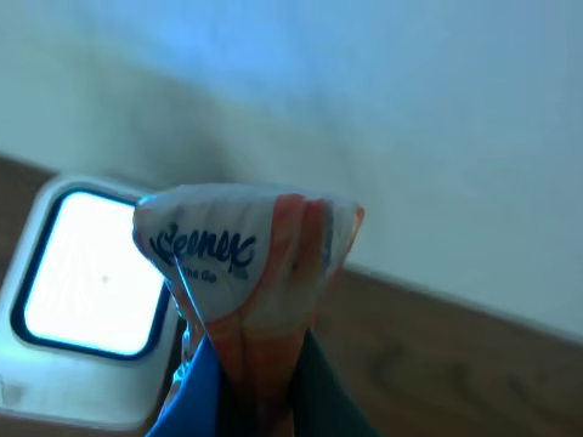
> Work out how far the tissue pack located at (248,262) is from the camera's viewpoint. (Unit: m)
Approximately 0.078 m
> From where the camera stands, is the point at (578,361) or the scanner located at (90,285) closer?
The scanner located at (90,285)
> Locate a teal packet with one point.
I don't see a teal packet.
> Tell me the distance between the camera and the point at (488,325). (Unit: m)
Approximately 0.438 m
